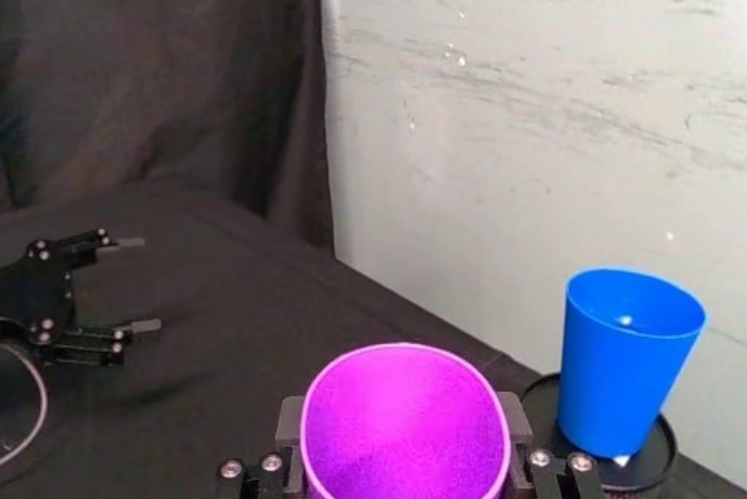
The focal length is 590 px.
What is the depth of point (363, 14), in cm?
92.2
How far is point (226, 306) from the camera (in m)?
0.581
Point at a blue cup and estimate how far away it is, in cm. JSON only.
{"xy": [637, 352], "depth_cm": 26.0}
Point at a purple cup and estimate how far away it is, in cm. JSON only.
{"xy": [404, 434], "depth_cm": 16.9}
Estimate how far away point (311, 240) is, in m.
1.033
